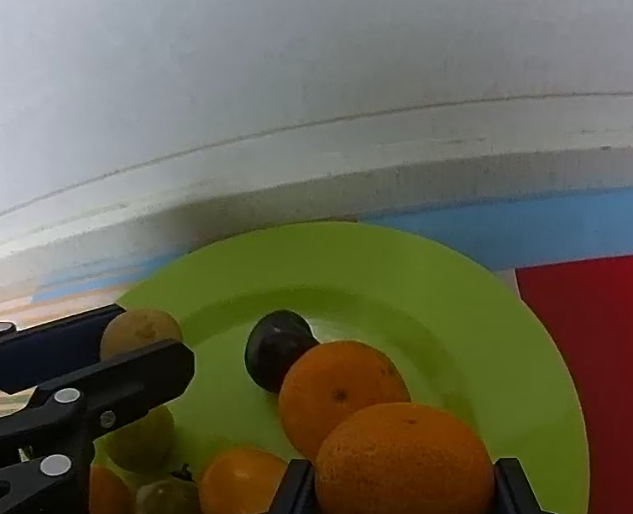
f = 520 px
Let me know the depth of the spot at (183, 241). (Unit: inches)
=> 10.0in
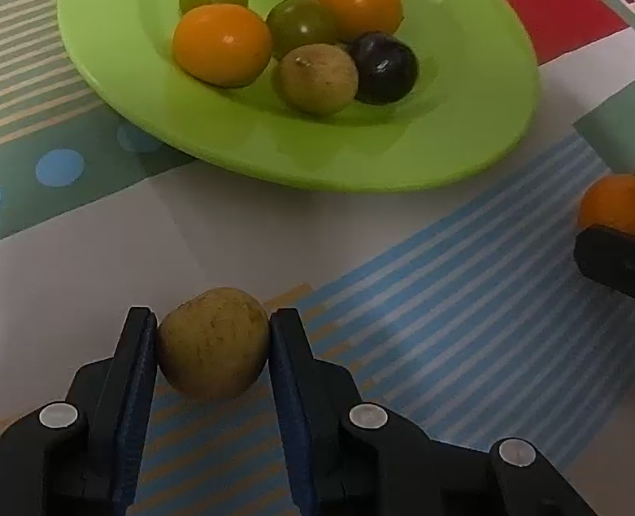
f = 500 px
Let me know the depth of the spot at (223, 457). (Unit: inches)
=> 4.9in
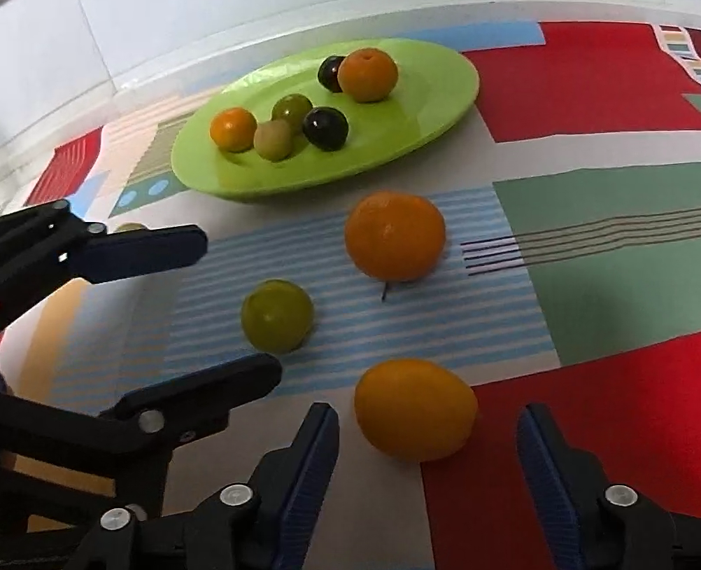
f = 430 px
Let me know the depth of the spot at (685, 126). (Unit: inches)
=> 8.4in
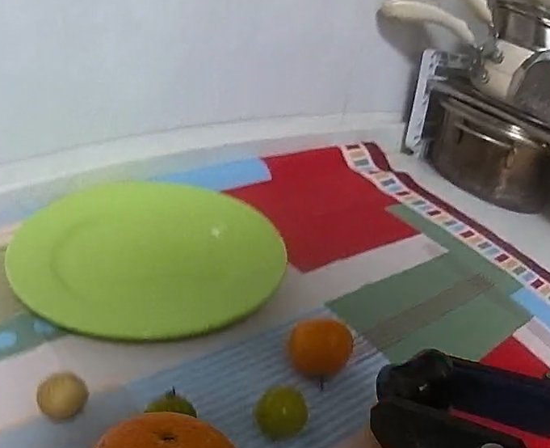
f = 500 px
Let me know the depth of the spot at (388, 202). (Unit: inches)
=> 22.4in
